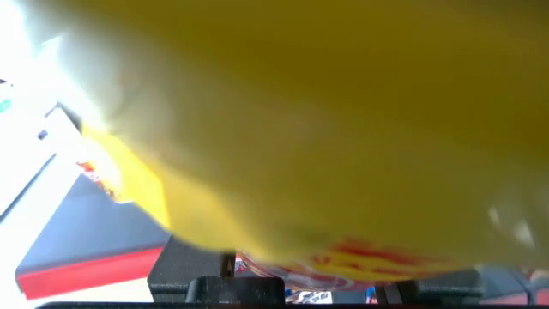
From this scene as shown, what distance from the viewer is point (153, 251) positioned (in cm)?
36.4

